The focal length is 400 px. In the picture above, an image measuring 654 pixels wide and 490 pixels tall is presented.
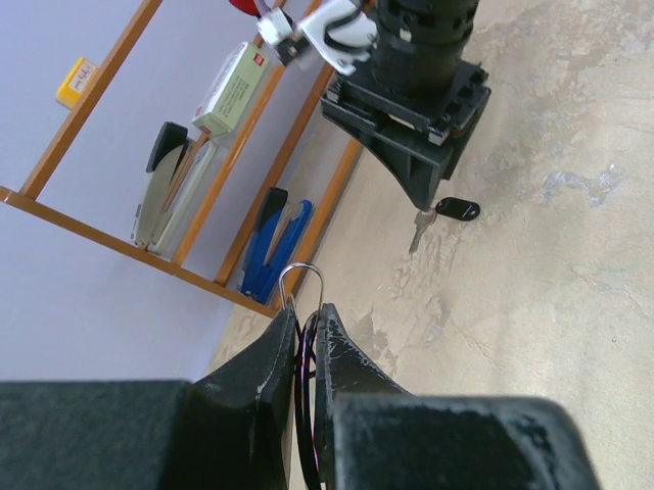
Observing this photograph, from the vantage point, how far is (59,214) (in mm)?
324

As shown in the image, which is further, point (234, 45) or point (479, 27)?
point (234, 45)

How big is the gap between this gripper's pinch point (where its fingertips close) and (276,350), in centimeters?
5.0

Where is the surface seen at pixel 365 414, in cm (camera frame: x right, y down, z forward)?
(0.3, 1.4, 3.3)

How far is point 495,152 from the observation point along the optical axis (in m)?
0.385

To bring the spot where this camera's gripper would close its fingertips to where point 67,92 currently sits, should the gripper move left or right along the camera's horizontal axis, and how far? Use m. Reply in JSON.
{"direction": "left", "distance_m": 0.231}

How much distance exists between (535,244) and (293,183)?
39.5 centimetres

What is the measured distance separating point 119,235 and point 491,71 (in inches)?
19.86

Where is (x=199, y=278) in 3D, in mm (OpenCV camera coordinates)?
(-135, 30, 406)

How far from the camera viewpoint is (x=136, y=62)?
536 mm

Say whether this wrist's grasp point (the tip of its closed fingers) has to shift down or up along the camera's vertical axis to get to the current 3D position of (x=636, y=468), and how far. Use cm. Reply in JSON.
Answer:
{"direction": "down", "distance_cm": 9.7}

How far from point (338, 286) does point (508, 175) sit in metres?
0.210

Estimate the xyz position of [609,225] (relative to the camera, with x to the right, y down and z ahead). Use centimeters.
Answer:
(20.0, -1.7, 28.4)

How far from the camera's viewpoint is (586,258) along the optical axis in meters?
0.285

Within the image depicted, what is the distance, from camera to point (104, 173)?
0.515 m

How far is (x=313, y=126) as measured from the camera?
26.43 inches

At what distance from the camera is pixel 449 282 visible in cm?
35.6

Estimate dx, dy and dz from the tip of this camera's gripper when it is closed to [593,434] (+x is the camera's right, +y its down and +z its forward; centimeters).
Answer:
(16.6, 8.8, 8.9)

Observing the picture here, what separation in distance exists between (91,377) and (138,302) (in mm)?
109

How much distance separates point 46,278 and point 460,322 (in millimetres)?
478

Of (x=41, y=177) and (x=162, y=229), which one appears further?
(x=162, y=229)

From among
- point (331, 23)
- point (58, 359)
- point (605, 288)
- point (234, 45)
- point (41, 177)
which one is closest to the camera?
point (605, 288)

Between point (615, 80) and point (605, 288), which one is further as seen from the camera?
point (615, 80)

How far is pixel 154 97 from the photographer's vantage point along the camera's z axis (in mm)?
553

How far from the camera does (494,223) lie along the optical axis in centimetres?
35.1

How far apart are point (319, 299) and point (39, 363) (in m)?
0.348

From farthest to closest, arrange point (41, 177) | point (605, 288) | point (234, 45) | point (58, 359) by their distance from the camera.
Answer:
point (234, 45), point (58, 359), point (41, 177), point (605, 288)
